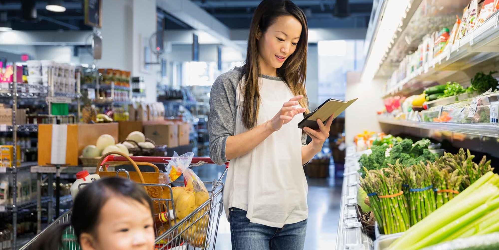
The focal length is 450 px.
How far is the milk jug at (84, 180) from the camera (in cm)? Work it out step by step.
Opposite edges: (71, 197), (99, 175)
Actual size ≈ 14.5 cm
Size in the image = √((99 - 71)² + (197 - 175)²) = 36 px
Distance from the camera = focal length × actual size / size in the image = 450 × 14.5 / 36 = 181.2 cm
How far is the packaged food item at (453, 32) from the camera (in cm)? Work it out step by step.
Opposite edges: (457, 15), (447, 47)
Actual size ≈ 19.0 cm
Size in the image = √((457 - 447)² + (47 - 15)²) = 34 px
Distance from the camera = focal length × actual size / size in the image = 450 × 19.0 / 34 = 251.5 cm
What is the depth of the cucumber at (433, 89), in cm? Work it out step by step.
Opposite edges: (423, 91), (445, 87)
Actual size ≈ 15.8 cm
Size in the image = √((445 - 423)² + (91 - 87)²) = 22 px
Distance from the camera = focal length × actual size / size in the image = 450 × 15.8 / 22 = 323.2 cm
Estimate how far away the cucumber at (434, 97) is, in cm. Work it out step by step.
Opposite edges: (425, 99), (443, 93)
Actual size ≈ 12.9 cm
Size in the image = √((443 - 425)² + (99 - 93)²) = 19 px
Distance from the camera = focal length × actual size / size in the image = 450 × 12.9 / 19 = 305.5 cm
